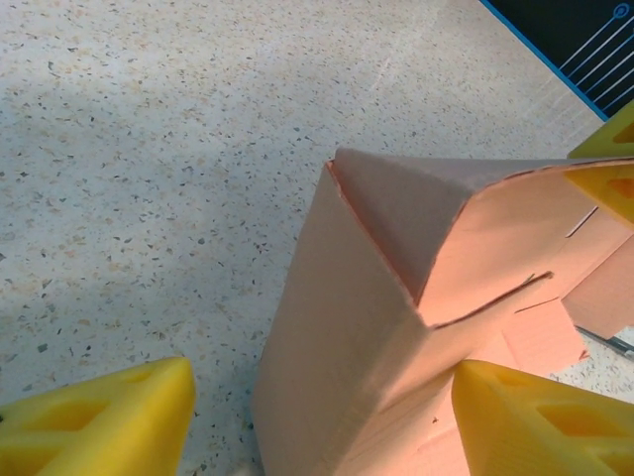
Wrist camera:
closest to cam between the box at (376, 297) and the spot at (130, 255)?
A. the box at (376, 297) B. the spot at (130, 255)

A. the box at (376, 297)

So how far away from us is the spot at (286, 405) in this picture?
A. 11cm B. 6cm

A. 11cm

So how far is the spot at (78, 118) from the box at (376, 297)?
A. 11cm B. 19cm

B. 19cm

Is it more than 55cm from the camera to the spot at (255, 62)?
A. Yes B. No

B. No

